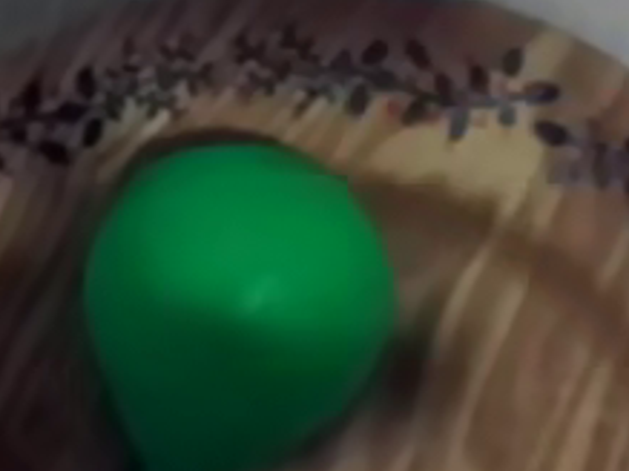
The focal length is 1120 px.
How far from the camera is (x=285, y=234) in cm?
21.9

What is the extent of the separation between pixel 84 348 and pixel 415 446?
0.274 ft

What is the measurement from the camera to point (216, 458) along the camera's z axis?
9.21 inches

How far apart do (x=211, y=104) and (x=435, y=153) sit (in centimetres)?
5.4

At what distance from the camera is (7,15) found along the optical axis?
0.27 meters

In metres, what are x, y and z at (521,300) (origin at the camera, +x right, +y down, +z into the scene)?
(0.050, 0.015, 0.268)

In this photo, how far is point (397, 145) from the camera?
0.870 feet

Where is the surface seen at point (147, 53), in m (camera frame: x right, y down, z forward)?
(-0.039, -0.044, 0.262)

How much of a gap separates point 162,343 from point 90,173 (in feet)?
0.20

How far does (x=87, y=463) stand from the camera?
267 mm

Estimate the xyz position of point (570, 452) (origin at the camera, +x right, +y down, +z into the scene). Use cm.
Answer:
(6.4, 5.3, 26.8)

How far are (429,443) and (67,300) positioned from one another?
9.4 cm

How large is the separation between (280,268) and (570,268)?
8.4cm

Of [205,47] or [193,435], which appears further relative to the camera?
[205,47]

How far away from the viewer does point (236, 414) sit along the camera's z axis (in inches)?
8.82

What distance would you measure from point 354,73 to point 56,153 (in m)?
0.07

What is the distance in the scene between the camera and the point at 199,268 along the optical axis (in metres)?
0.22

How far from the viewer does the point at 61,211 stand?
0.26 metres

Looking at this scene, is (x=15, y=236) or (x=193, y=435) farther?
(x=15, y=236)

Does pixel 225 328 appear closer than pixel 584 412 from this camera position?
Yes

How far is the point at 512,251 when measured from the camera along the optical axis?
0.27 metres
